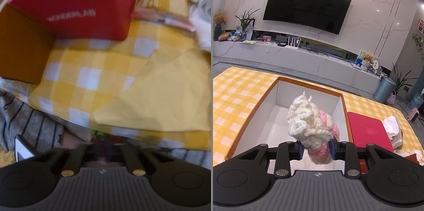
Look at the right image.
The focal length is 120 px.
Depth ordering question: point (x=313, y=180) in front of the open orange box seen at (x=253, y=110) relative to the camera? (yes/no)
Yes.
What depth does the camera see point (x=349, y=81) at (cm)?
175.4 cm.
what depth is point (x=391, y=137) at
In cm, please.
36.9 cm.
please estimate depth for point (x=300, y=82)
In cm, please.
35.9 cm.
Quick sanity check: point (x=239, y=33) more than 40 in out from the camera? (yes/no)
Yes.
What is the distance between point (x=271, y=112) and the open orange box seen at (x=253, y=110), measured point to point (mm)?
159 mm.
